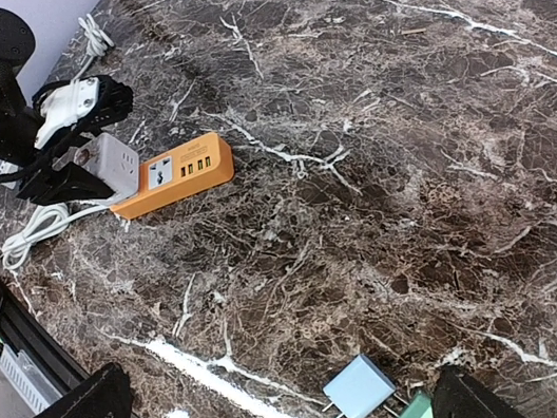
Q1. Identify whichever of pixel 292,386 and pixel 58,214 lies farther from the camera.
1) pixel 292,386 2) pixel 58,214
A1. 2) pixel 58,214

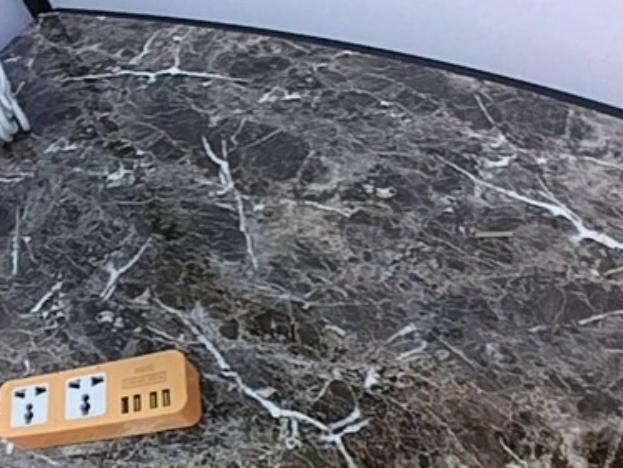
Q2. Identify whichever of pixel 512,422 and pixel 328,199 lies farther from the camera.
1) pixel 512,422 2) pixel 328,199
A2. 2) pixel 328,199

